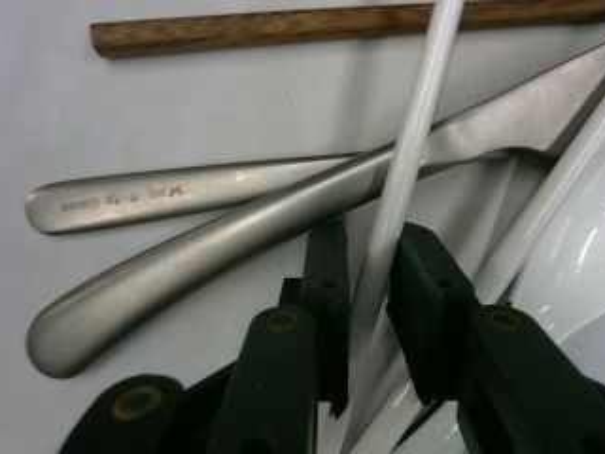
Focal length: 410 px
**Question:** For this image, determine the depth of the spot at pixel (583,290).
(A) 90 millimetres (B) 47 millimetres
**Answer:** (A)

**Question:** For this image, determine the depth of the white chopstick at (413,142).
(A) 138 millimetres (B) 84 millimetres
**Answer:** (B)

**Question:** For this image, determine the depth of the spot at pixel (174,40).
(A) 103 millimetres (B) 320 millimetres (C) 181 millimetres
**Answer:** (A)

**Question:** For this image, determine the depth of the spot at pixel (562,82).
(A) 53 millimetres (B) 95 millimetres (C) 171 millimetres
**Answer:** (B)

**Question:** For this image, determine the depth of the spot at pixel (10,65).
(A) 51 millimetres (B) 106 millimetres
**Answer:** (B)

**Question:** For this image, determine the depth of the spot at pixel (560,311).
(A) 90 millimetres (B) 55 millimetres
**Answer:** (A)

